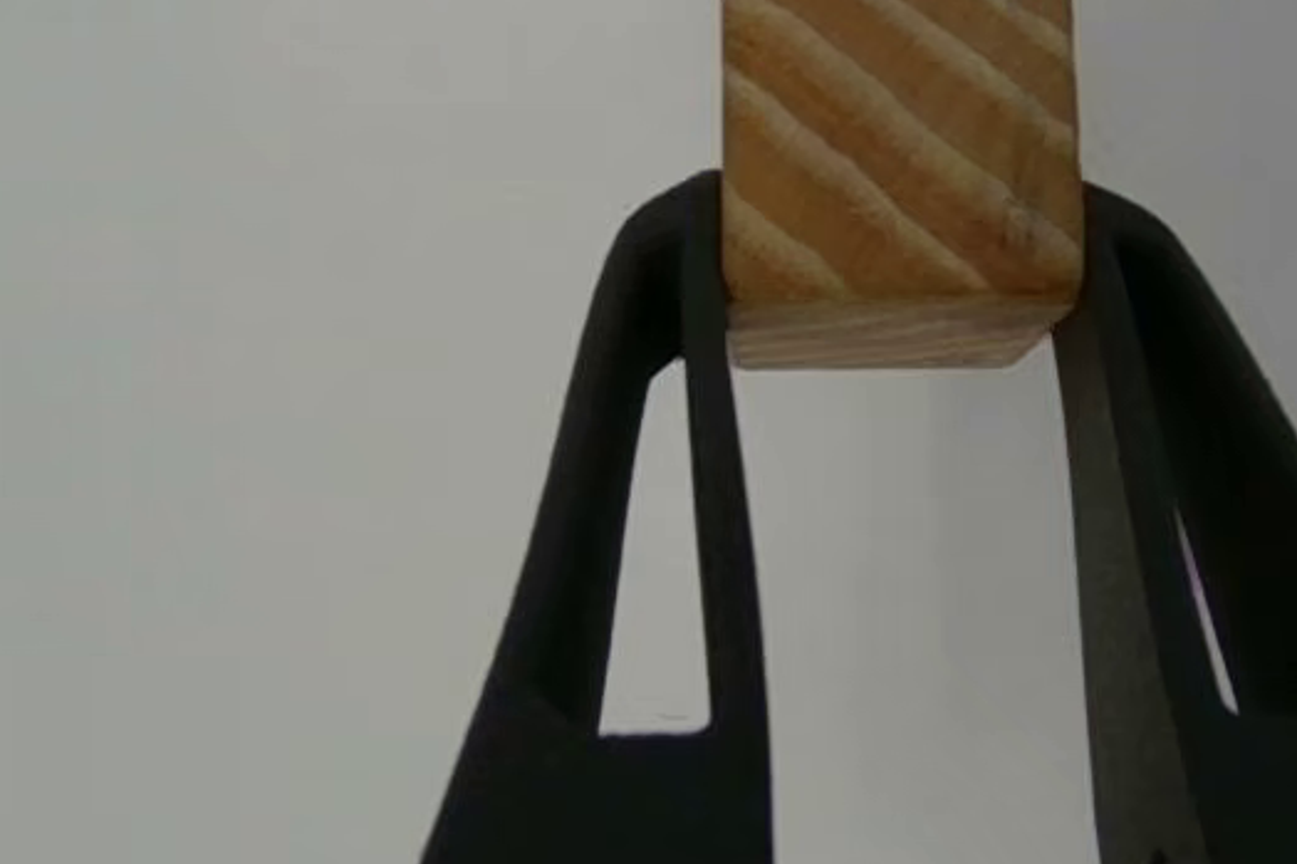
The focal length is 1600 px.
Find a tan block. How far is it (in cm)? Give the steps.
Location: (902, 172)
Edges: (727, 98), (1076, 95)
Size in the image = √((1076 - 727)² + (98 - 95)²) = 349 px
Physical size ≈ 2.4 cm
Distance from the camera = focal length × physical size / size in the image = 1600 × 2.4 / 349 = 11.0 cm
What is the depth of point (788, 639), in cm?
34.8
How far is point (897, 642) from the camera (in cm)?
34.5
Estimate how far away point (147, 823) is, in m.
0.406
